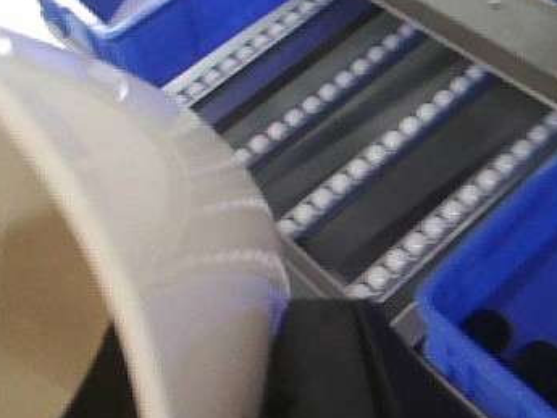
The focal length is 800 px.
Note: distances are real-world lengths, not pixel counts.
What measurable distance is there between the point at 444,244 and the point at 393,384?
1.18m

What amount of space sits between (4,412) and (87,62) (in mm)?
99

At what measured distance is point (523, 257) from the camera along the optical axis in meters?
1.31

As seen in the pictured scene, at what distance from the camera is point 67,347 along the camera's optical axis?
17.9cm

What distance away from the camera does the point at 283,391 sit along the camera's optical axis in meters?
0.10

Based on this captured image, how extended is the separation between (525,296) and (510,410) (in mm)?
223

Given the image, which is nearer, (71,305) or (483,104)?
(71,305)

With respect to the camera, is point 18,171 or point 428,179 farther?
point 428,179

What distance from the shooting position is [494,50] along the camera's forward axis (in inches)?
22.25

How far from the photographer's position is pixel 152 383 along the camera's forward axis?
7.8cm

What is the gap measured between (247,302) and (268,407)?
1.3cm

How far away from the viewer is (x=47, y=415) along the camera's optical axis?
179mm

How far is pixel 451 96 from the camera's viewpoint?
1.43 m

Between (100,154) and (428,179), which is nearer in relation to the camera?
(100,154)

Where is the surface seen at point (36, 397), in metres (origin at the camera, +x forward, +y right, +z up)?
(0.184, -0.054, -0.042)

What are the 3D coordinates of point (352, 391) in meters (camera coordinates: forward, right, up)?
(0.102, 0.009, -0.022)

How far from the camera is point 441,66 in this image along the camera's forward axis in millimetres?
1412

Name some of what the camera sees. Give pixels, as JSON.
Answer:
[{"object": "roller tier", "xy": [372, 154]}]
